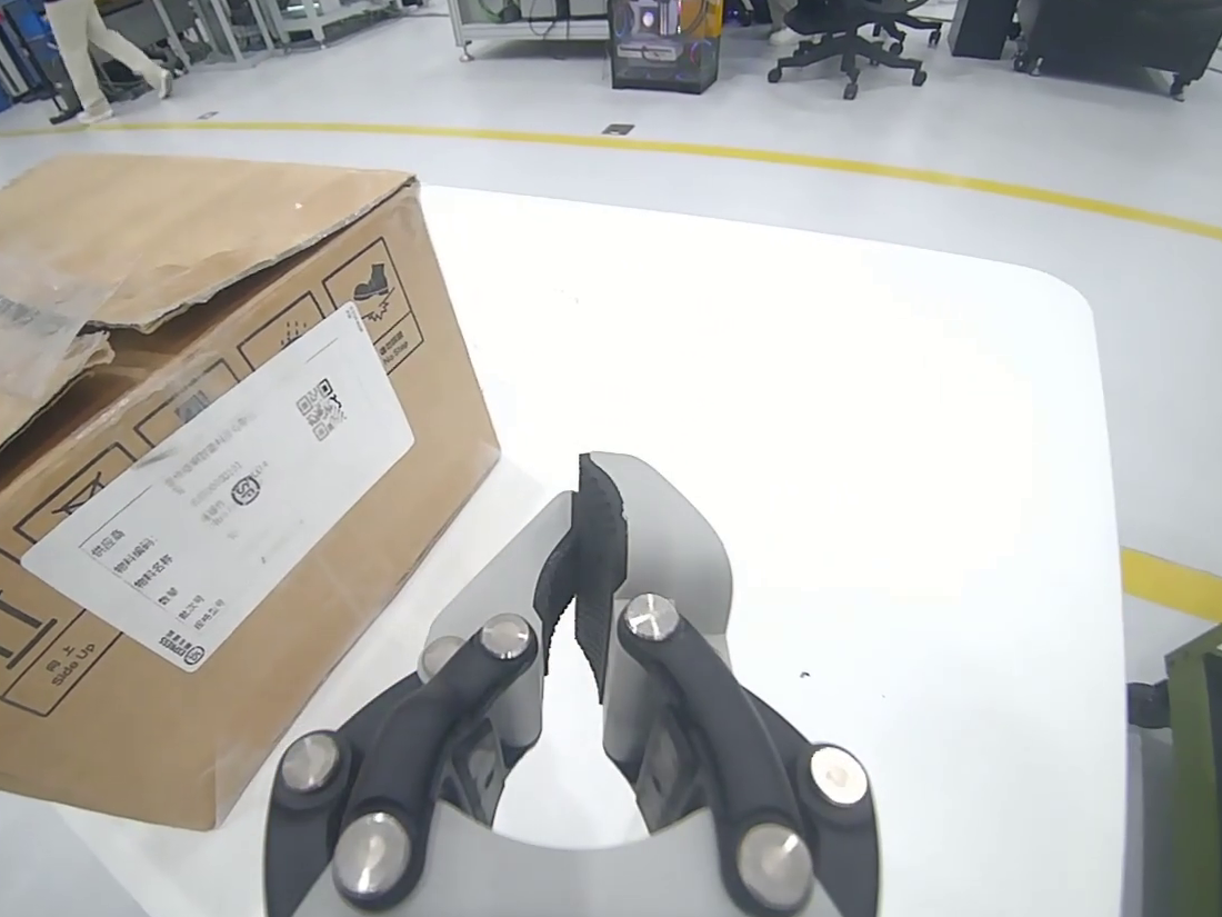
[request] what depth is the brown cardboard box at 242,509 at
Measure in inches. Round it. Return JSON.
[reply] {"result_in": 7}
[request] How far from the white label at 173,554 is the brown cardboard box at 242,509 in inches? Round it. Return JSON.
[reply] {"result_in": 1}
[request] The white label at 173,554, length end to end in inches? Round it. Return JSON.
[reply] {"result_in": 5}
